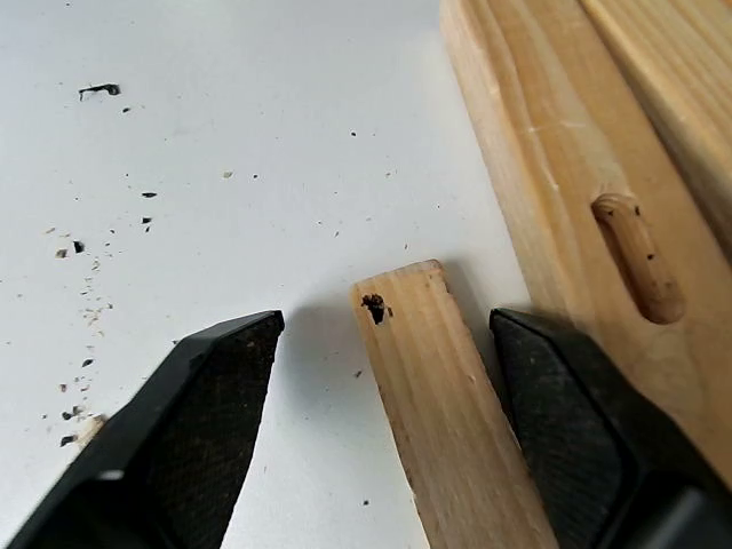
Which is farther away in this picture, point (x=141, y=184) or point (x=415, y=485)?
That's point (x=141, y=184).
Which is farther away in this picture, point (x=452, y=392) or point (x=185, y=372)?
That's point (x=452, y=392).
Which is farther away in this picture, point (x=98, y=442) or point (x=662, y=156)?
That's point (x=662, y=156).
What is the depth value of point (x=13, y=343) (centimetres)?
The depth is 9.8 centimetres.
